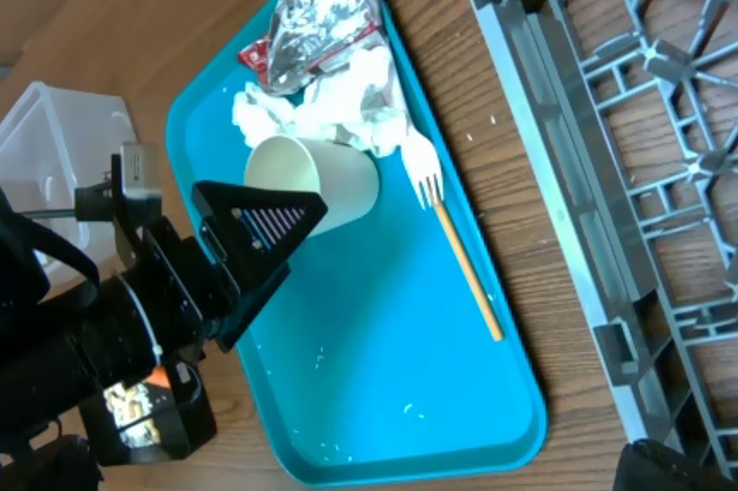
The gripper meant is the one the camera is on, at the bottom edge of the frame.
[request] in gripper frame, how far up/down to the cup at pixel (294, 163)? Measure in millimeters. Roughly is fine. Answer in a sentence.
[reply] Shift 30 mm down.
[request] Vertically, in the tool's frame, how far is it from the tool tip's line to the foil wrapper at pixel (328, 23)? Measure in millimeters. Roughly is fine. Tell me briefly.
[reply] 63 mm up relative to the gripper axis.
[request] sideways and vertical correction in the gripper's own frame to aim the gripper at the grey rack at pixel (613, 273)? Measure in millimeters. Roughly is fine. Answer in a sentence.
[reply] Move 125 mm right and 46 mm down.
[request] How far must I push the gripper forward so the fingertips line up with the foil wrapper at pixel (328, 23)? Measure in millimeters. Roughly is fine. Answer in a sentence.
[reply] It's 368 mm.
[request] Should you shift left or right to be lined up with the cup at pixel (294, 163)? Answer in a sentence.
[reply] I'd say left.
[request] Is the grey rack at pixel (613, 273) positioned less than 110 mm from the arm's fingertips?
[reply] No
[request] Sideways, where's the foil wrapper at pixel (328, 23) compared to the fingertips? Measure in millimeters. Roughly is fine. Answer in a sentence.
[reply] It comes to 22 mm left.
